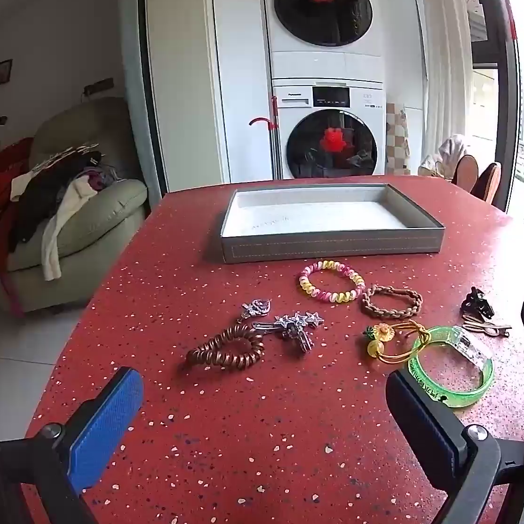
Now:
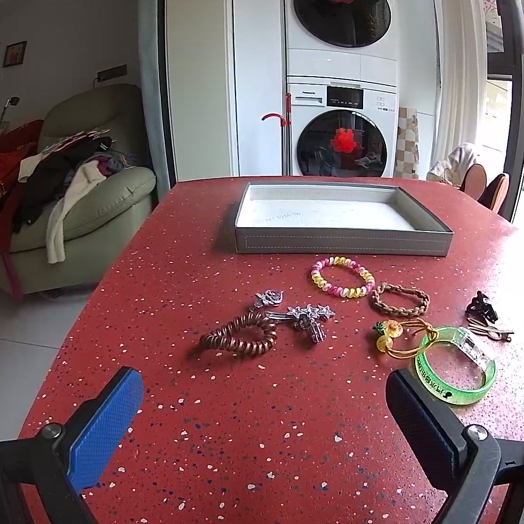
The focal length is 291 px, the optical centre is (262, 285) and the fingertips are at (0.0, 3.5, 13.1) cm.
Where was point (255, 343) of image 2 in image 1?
[242, 355]
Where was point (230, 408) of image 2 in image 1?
[219, 423]
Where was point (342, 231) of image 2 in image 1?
[330, 234]
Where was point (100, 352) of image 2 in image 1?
[92, 370]
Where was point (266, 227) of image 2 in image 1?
[253, 235]
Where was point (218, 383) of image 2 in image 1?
[207, 398]
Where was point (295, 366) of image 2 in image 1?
[284, 377]
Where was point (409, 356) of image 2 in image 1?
[401, 360]
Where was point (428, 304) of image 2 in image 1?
[421, 303]
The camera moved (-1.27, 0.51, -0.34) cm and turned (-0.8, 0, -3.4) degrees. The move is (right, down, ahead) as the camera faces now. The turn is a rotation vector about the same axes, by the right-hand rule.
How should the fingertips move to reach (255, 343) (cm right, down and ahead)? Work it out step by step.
Same point in image 1: (242, 355)
Lens distortion: small
Without the rotation = (242, 355) rotated by (0.8, 0, 3.4) degrees = (238, 349)
Disparity in x = 238 - 255 = -17 px
Pixels from centre = 238 - 262 = -24 px
Depth = (focal length * move right - pixels from centre * move ahead) / disparity = (291 * (-1.27) - (-24) * (-0.34)) / (-17) = (-369.57 - 8.16) / (-17) = -377.73 / (-17) = 22.2 cm
Right of the camera = (x - centre x) * depth / focal length = (255 - 262) * 22.2 / 291 = -0.5 cm
Down from the camera = (y - centre y) * depth / focal length = (343 - 285) * 22.2 / 291 = 4.4 cm
From the fingertips = (right, down, depth) - fingertips = (-0.5, 4.4, 22.2) - (0.0, 3.5, 13.1) = (-0.5, 0.9, 9.1) cm
Between the fingers? no
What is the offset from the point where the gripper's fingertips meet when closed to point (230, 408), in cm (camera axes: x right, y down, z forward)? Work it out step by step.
Same point in image 1: (219, 423)
Lens distortion: too large to triangulate
Depth ~ 18.4 cm
Right of the camera ~ -2.2 cm
Down from the camera ~ 8.3 cm
From the fingertips = (right, down, depth) - fingertips = (-2.2, 8.3, 18.4) - (0.0, 3.5, 13.1) = (-2.2, 4.8, 5.3) cm
Between the fingers? no
